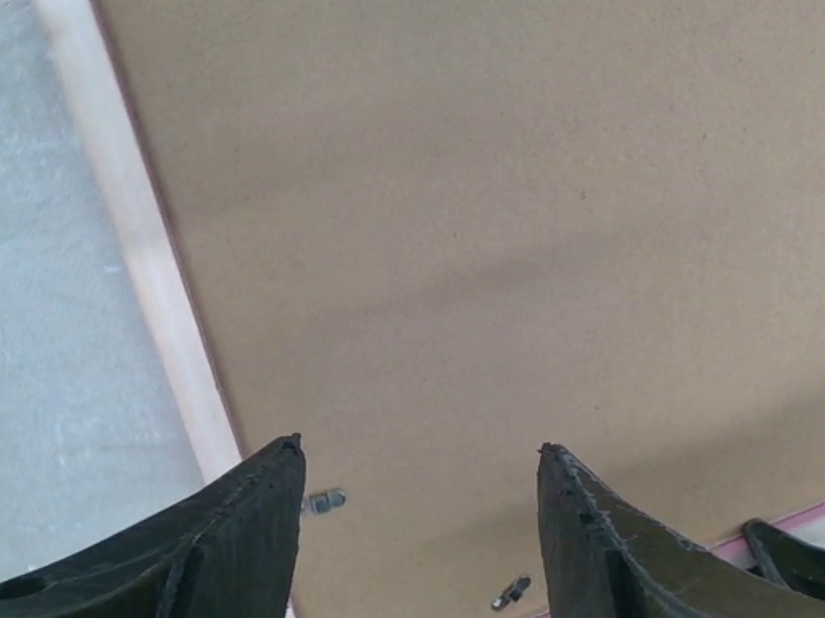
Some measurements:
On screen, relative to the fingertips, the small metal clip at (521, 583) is lower.
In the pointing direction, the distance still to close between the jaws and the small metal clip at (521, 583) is 5 cm.
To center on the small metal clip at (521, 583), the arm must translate right.
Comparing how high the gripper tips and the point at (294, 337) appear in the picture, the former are lower.
